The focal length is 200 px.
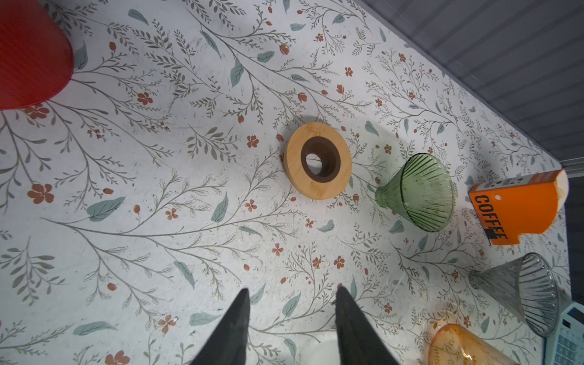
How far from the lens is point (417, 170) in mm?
287

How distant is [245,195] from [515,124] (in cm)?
76.5

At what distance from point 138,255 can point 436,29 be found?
2.077 ft

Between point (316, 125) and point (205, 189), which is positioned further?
point (316, 125)

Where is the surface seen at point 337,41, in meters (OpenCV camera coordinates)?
(0.078, -0.229, 0.356)

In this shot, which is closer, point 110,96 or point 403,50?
point 110,96

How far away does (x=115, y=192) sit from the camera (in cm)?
21.2

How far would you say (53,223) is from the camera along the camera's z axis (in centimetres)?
19.2

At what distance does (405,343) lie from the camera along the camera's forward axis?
30.8 cm

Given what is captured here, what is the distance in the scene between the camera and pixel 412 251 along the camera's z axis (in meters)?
0.34

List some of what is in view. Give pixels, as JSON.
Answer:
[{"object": "spare wooden ring", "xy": [318, 161]}]

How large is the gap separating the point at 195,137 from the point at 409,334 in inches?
15.91

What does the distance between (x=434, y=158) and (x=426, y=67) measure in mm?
271

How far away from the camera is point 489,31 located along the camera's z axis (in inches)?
15.99

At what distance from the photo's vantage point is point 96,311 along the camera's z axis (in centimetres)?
19.2

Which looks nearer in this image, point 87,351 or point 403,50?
point 87,351

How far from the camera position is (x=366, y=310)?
11.54 inches

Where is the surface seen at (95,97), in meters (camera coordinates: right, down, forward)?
(-0.210, -0.085, 0.219)
